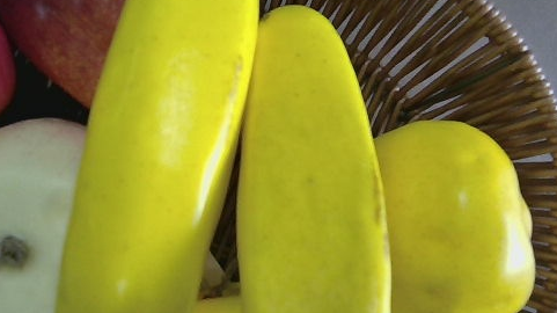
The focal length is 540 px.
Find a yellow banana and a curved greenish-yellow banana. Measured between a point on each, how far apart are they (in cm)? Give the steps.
Yellow banana: at (313, 256), depth ≈ 9.8 cm
Curved greenish-yellow banana: at (167, 109), depth ≈ 10.6 cm
Offset in the image plane ≈ 3.9 cm
Depth offset = 10.6 - 9.8 = 0.8 cm
Total distance = √(offset in the image plane² + depth offset²) = √(3.9² + 0.8²) = 4.0 cm
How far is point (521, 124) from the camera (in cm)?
20.8
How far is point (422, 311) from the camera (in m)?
0.173
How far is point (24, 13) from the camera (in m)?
0.182
